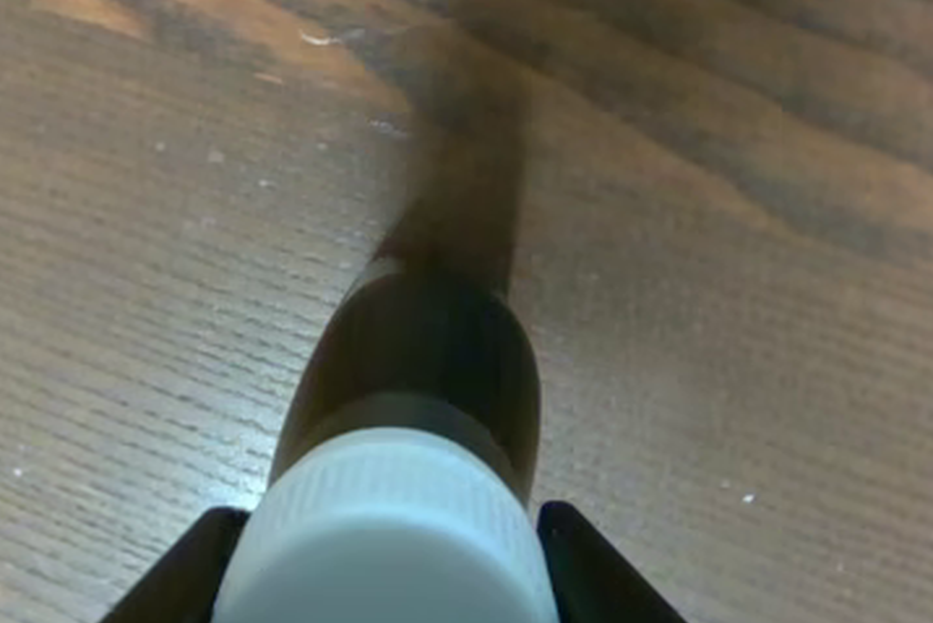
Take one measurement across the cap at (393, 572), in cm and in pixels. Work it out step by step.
Actual size ≈ 2.9 cm
Edges: (228, 572), (545, 572)
Size in pixels = 545 - 228 = 317 px
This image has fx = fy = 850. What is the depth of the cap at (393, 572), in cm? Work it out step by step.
Depth = focal length · actual size / size in pixels = 850 · 2.9 / 317 = 7.8 cm
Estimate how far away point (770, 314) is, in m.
0.171
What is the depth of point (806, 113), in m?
0.167
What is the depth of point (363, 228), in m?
0.179
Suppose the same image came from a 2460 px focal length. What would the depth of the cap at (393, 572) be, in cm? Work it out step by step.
Depth = focal length · actual size / size in pixels = 2460 · 2.9 / 317 = 22.5 cm
